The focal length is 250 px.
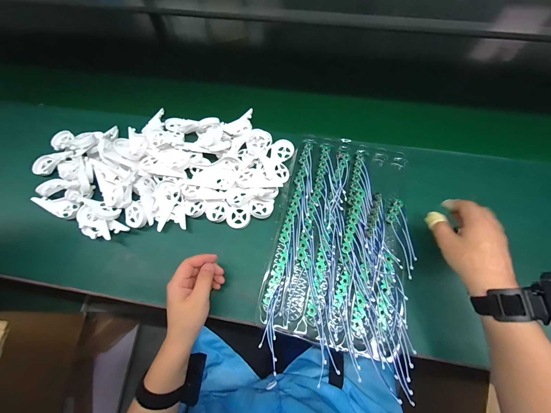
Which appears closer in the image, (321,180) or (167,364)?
(167,364)

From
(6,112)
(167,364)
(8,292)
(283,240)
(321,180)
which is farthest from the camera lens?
(8,292)

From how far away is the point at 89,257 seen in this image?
0.462 metres

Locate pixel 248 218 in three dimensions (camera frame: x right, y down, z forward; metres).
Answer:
(-0.051, 0.022, 0.470)

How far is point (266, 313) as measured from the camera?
1.307ft

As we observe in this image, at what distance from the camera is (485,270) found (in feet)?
1.012

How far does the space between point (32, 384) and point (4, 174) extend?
1.730ft

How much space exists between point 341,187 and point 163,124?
0.413 m

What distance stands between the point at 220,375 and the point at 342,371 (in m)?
0.247

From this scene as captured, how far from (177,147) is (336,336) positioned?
0.447 m

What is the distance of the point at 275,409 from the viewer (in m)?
0.356

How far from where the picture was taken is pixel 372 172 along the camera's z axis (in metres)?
0.504

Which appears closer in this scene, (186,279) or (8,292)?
(186,279)

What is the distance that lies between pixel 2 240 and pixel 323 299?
0.635 m

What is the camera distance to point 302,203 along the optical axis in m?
0.475

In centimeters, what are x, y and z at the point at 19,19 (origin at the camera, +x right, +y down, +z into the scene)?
(-101.5, -74.1, 99.3)

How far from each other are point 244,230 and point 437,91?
4.371ft

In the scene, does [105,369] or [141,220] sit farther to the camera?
[105,369]

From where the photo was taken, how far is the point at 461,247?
1.086ft

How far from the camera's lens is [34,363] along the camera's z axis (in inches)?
21.10

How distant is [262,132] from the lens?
1.745 feet

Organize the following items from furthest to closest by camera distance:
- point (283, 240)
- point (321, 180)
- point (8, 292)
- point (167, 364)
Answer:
point (8, 292) → point (321, 180) → point (283, 240) → point (167, 364)

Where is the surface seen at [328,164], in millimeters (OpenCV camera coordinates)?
(108, -85, 508)
